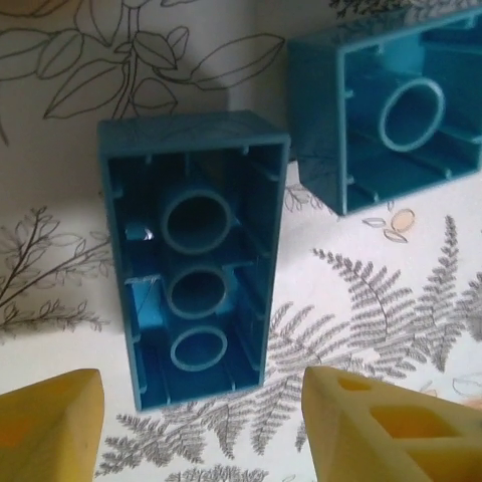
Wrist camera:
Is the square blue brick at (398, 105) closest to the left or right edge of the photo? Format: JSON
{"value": "right"}
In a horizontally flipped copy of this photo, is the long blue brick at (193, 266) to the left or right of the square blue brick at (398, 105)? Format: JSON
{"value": "right"}
